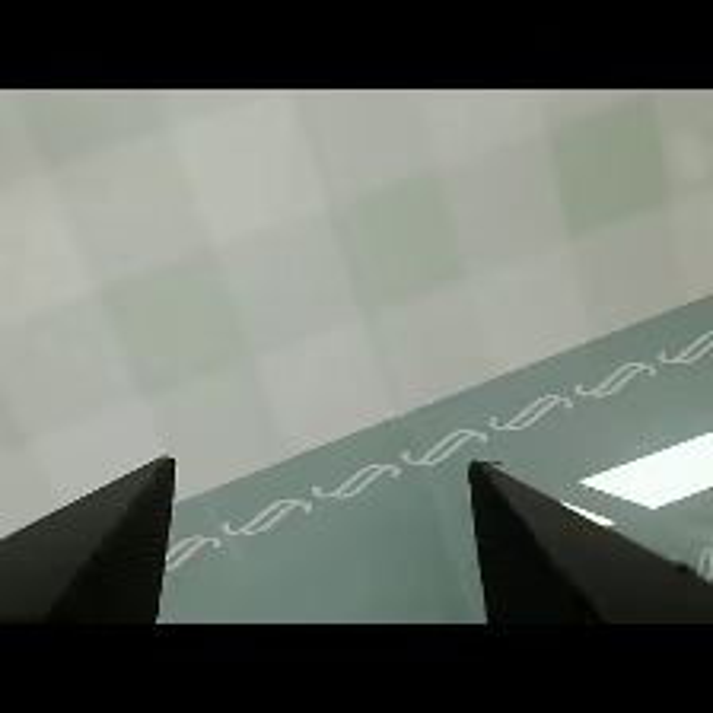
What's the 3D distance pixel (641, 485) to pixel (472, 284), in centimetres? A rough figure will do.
Straight line: 11 centimeters.
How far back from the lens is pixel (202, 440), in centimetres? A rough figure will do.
Somewhere near 26 centimeters.
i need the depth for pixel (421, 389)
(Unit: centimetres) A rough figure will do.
It's roughly 27 centimeters from the lens.
